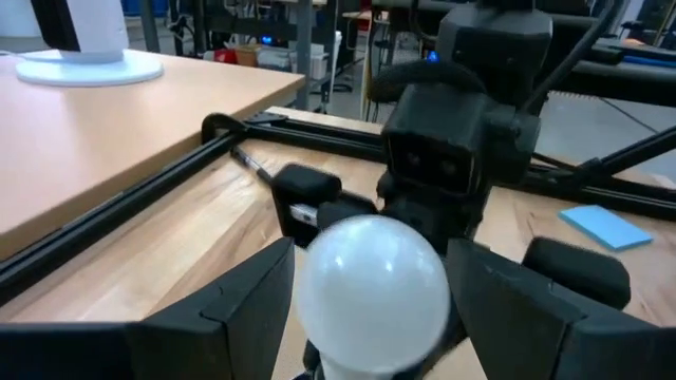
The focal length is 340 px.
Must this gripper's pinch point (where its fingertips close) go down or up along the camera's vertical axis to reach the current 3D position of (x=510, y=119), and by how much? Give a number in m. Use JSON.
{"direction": "up", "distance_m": 0.051}

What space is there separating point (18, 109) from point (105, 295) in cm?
52.5

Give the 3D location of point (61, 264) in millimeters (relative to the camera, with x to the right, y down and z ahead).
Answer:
(-244, 62, 296)

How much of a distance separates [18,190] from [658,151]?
2.517 ft

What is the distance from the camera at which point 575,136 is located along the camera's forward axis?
9.194ft

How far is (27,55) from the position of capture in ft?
2.934

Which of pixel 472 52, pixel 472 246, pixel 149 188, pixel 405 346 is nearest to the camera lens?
pixel 472 246

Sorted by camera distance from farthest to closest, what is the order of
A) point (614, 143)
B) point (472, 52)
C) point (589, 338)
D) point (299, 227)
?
point (614, 143) > point (299, 227) > point (472, 52) > point (589, 338)

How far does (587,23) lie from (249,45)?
250.7cm

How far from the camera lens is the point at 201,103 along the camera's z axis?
2.269ft

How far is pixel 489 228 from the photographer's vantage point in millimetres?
410

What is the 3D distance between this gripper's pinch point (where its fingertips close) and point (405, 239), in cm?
2.6

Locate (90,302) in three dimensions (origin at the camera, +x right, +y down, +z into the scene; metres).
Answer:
(-0.197, 0.086, 0.266)

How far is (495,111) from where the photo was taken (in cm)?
15.5

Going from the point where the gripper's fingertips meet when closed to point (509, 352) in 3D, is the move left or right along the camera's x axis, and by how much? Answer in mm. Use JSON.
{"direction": "right", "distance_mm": 27}

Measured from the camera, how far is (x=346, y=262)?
125 millimetres

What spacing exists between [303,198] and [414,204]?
0.066m

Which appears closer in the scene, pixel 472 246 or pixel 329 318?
pixel 472 246

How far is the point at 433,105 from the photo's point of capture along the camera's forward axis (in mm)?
161

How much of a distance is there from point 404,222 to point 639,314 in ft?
0.953

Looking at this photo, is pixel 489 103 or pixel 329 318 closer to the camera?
pixel 329 318

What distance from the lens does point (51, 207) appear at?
1.171 feet

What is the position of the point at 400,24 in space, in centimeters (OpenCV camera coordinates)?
(13.6, -38.2, 77.2)

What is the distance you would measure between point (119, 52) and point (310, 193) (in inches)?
34.46

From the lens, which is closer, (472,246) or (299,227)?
(472,246)

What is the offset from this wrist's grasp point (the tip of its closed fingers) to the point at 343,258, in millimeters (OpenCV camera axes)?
(-9, 5, 16)

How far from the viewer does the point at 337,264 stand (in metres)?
0.126
